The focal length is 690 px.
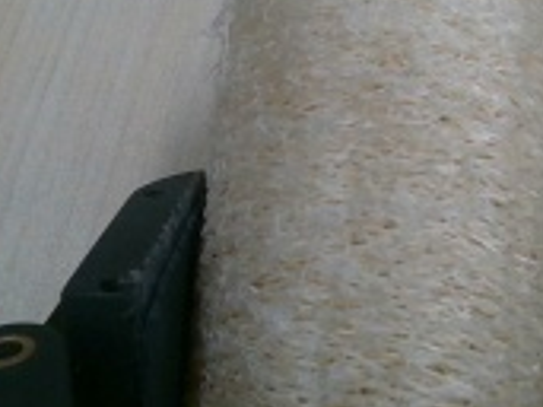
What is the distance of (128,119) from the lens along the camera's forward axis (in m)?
0.124

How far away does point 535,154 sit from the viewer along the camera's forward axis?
0.072 metres

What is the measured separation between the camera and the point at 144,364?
7.0 cm

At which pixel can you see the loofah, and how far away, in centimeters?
[395, 262], 6.6 centimeters

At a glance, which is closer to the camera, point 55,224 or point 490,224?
point 490,224

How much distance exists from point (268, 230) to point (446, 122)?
0.070 feet

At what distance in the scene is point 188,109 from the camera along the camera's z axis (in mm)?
124

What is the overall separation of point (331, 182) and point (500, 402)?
2.6 cm

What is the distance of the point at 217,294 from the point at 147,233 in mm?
11

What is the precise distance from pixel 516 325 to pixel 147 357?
0.120 ft

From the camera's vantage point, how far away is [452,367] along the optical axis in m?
0.063

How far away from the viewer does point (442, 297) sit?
65 millimetres

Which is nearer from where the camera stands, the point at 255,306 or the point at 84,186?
the point at 255,306

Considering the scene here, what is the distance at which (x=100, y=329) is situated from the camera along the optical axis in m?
0.069

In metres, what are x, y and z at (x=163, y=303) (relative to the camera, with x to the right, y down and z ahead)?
(-0.011, 0.010, 0.074)

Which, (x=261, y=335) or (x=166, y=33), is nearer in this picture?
(x=261, y=335)

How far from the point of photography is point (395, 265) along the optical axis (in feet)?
0.215

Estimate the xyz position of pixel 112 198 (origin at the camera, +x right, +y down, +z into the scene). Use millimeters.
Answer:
(-27, -1, 119)
